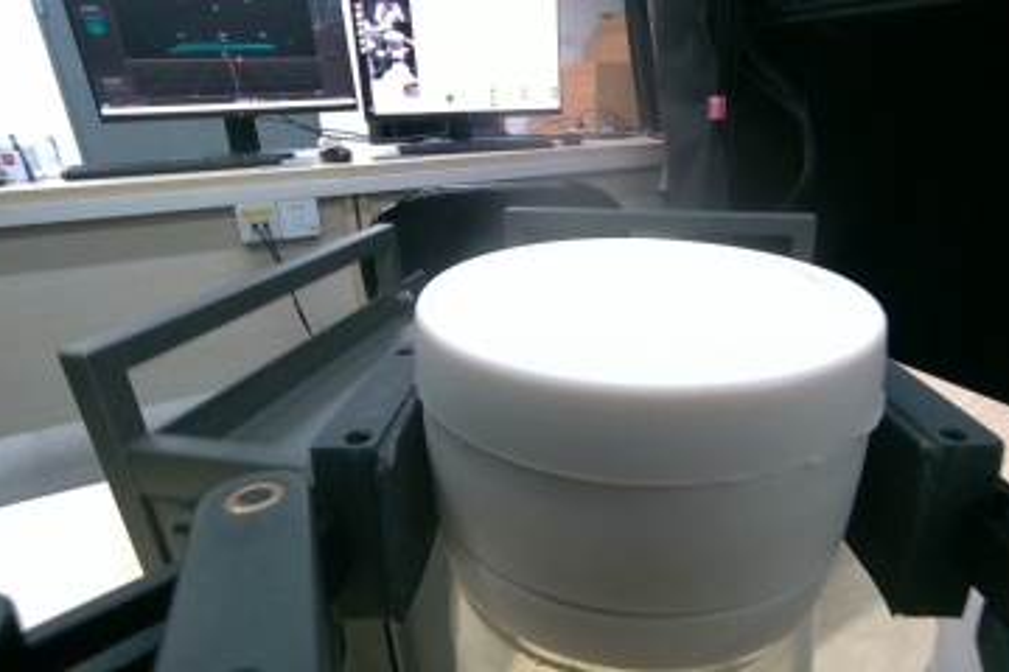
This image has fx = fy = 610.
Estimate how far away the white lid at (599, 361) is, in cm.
7.1
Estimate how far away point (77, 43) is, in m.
1.393
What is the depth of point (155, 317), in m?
0.218
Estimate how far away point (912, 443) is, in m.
0.073
